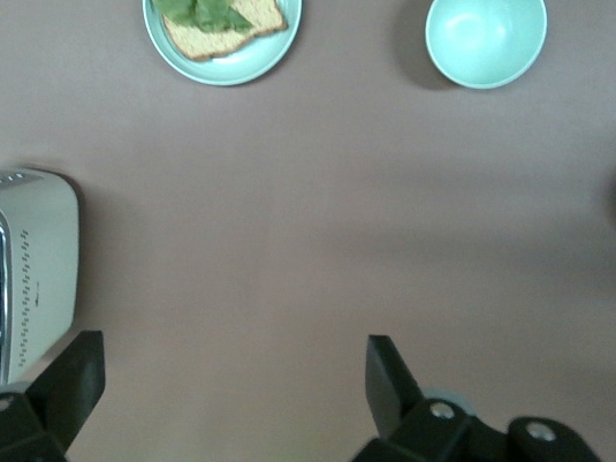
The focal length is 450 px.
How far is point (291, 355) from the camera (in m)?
0.653
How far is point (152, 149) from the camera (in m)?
0.617
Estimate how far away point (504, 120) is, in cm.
57.8
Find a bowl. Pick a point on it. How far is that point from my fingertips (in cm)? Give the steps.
Where the fingertips would meet: at (235, 359), depth ≈ 16.4 cm
Bowl: at (486, 19), depth ≈ 54.7 cm
Forward = object depth − fingertip depth = 54.7 − 16.4 = 38.3 cm
Right of the fingertips ≈ 28.5 cm
Down from the fingertips ≈ -27.4 cm
Straight-line distance = √(forward² + right² + down²) = √(38.3² + 28.5² + (-27.4)²) = 55.0 cm
